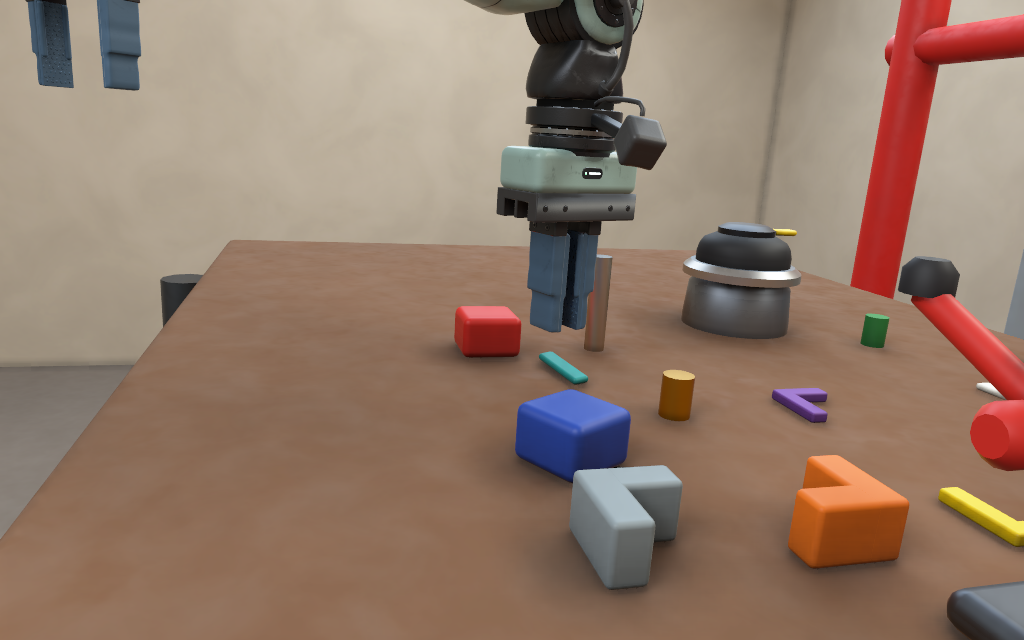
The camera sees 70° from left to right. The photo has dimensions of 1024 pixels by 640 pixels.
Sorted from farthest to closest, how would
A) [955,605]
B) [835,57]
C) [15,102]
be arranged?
1. [835,57]
2. [15,102]
3. [955,605]

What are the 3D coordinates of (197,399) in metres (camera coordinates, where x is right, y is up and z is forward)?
(-0.209, -0.053, 0.484)

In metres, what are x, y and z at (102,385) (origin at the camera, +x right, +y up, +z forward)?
(-1.505, -0.241, 2.672)

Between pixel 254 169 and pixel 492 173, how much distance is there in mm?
953

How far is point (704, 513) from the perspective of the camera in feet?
1.233

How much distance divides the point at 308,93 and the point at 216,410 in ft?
8.524

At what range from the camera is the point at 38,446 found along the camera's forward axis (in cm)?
216.3

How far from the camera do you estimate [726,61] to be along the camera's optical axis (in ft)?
10.509

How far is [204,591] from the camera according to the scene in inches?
11.39

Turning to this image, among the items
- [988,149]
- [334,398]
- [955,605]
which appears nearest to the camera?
[955,605]

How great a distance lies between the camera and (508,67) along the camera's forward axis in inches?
117.26

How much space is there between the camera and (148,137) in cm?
271.9

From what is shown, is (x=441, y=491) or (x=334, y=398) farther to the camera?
(x=334, y=398)

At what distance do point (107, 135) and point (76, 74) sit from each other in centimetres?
22.5

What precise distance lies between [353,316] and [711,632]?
0.510 metres

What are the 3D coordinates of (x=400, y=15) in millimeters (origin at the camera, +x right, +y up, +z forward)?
(-434, 1184, 2827)

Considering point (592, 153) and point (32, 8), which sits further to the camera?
point (32, 8)

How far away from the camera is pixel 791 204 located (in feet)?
10.521

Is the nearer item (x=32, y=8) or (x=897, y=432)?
(x=897, y=432)

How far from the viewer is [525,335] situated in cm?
68.9

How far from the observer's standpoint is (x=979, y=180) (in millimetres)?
2292

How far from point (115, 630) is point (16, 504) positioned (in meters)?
1.963

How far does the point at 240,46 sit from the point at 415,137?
2.373 feet
